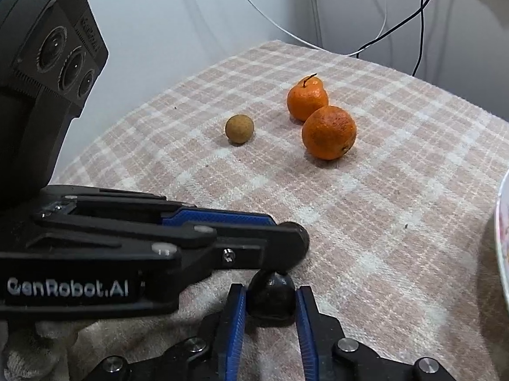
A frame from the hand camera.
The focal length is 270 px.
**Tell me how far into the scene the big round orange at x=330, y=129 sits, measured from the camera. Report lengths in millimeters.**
Somewhere near 167mm.

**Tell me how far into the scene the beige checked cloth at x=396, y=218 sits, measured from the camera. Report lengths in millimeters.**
Somewhere near 153mm.

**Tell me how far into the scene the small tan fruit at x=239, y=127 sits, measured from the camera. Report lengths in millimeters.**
Somewhere near 214mm.

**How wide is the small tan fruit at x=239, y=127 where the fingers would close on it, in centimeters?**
2.5cm, roughly.

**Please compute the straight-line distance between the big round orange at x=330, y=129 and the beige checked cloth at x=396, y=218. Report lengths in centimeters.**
7.1cm

